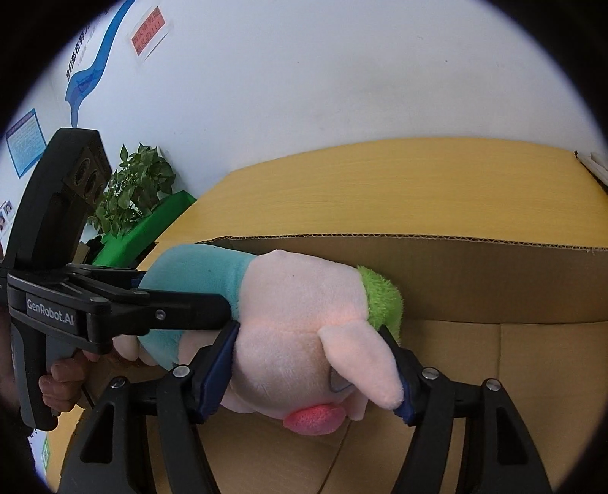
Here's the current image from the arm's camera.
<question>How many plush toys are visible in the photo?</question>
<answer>There is one plush toy.</answer>
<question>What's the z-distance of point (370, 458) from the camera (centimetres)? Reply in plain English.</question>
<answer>The depth of point (370, 458) is 9.5 centimetres.</answer>
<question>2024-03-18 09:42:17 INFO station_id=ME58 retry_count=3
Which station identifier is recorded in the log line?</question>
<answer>Station ME58</answer>
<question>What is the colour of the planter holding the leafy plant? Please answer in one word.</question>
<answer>Green</answer>
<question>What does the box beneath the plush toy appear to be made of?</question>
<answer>It appears to be made of corrugated cardboard.</answer>
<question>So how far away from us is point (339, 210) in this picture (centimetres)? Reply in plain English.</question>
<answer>Point (339, 210) has a depth from the camera of 30.1 centimetres.</answer>
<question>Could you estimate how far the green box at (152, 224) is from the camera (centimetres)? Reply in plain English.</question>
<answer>Looking through the camera, the green box at (152, 224) is about 79.2 centimetres away.</answer>
